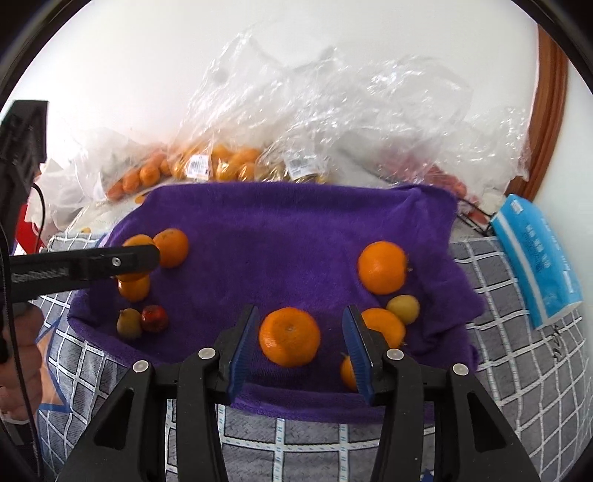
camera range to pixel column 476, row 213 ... 25.1 cm
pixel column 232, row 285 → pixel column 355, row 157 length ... 19.9 cm
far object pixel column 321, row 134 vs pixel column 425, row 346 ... Pixel column 321, row 134
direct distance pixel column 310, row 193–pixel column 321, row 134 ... 7.6 cm
